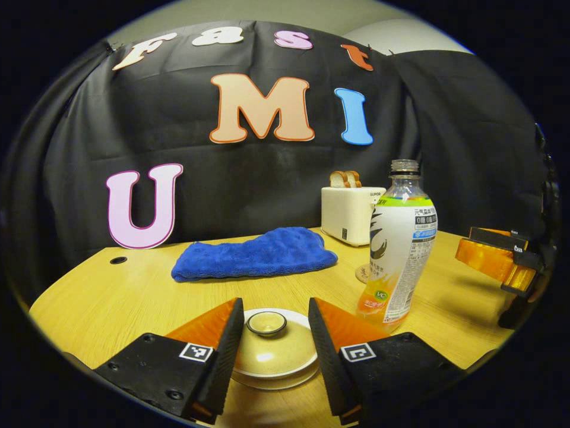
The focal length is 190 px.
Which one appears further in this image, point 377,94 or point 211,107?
point 377,94

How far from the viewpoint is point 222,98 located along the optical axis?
0.496 meters

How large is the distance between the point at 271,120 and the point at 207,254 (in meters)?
0.517

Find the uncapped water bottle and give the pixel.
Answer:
(401, 250)

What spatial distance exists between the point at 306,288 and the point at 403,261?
20.3 centimetres

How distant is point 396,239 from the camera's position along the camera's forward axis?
0.451 feet

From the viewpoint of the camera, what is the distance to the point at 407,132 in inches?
30.57

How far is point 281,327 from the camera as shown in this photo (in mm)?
105

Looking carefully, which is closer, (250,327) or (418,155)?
(250,327)

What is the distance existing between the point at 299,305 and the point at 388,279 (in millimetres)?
153

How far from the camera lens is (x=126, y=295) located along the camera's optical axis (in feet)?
0.740

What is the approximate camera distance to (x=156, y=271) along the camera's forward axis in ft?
1.127

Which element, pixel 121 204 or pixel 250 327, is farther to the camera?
pixel 121 204

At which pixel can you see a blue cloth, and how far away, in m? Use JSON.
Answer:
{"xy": [253, 255], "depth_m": 0.388}

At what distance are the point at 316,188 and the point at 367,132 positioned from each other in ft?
1.243

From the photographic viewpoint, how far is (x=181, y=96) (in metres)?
0.477

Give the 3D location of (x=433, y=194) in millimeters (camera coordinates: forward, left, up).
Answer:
(833, -846, 130)

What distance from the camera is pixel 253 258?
381mm

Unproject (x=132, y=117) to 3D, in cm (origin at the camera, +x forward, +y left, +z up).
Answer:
(44.9, 56.8, 41.5)

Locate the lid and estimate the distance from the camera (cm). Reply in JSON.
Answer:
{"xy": [271, 357], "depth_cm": 8.8}
